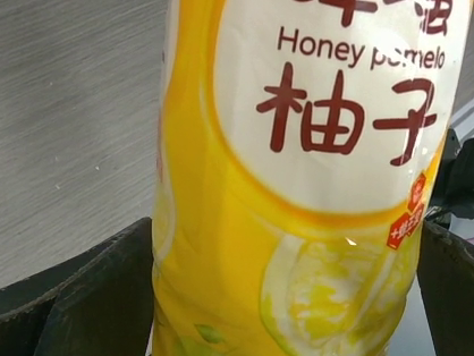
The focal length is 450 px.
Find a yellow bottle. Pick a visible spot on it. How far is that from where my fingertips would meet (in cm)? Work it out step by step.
Where the fingertips would meet: at (290, 229), depth ≈ 14.9 cm
Yellow bottle: at (320, 13), depth ≈ 8.0 cm
Ahead = object depth - fingertip depth = 8.0 - 14.9 = -6.9 cm
Right of the fingertips ≈ 0.7 cm
Down from the fingertips ≈ -4.7 cm
Straight-line distance = sqrt(ahead^2 + right^2 + down^2) = sqrt((-6.9)^2 + 0.7^2 + (-4.7)^2) = 8.4 cm
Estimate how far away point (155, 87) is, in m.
0.413
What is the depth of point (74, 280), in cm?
9.2
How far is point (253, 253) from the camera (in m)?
0.093
